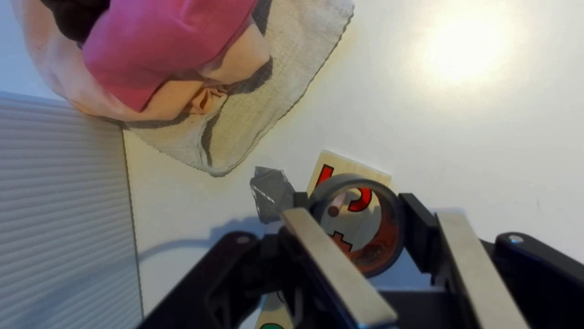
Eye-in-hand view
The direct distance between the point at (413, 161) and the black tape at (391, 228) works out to 92 millimetres.
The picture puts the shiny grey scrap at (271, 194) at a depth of 270 millimetres.
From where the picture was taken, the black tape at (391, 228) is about 166 millimetres away.
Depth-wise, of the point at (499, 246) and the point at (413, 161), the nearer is the point at (499, 246).
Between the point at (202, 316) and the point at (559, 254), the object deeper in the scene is the point at (559, 254).
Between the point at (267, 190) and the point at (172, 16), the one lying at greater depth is the point at (267, 190).
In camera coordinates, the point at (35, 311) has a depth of 215 millimetres.
